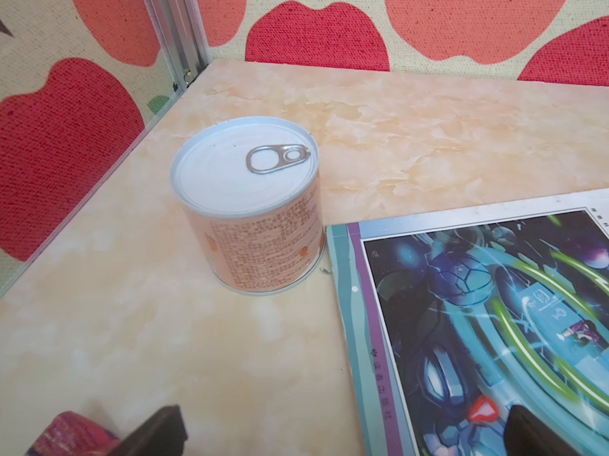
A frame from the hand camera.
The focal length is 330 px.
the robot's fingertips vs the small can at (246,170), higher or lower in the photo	lower
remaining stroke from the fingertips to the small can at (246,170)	3.8 inches
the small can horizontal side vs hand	left
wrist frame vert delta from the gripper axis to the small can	up by 1.5 inches
